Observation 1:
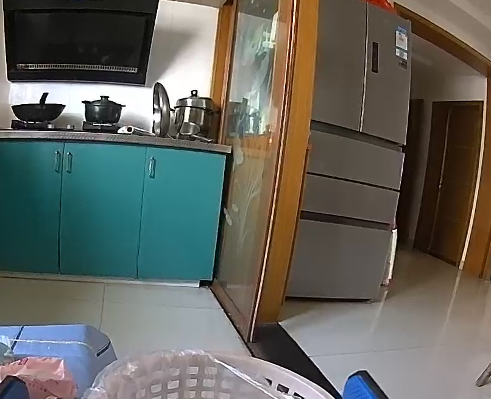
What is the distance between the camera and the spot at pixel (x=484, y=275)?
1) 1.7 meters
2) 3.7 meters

2) 3.7 meters

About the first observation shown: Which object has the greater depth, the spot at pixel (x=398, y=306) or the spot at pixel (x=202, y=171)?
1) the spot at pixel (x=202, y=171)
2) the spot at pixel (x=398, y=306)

2) the spot at pixel (x=398, y=306)

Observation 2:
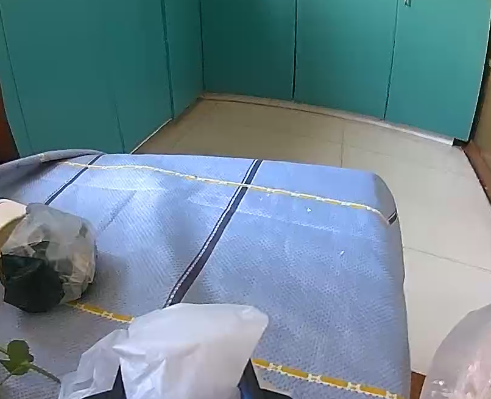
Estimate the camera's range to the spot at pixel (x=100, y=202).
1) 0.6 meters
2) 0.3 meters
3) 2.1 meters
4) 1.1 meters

2) 0.3 meters

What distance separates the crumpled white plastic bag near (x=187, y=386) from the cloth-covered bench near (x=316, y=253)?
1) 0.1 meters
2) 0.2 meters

2) 0.2 meters

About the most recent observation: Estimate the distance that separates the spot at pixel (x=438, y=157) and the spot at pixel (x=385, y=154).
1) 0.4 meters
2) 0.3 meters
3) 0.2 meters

2) 0.3 meters

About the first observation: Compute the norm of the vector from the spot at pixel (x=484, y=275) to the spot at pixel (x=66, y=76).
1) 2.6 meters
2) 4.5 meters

2) 4.5 meters

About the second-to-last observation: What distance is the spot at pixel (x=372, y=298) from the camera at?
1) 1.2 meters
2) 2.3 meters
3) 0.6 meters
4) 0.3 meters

2) 2.3 meters

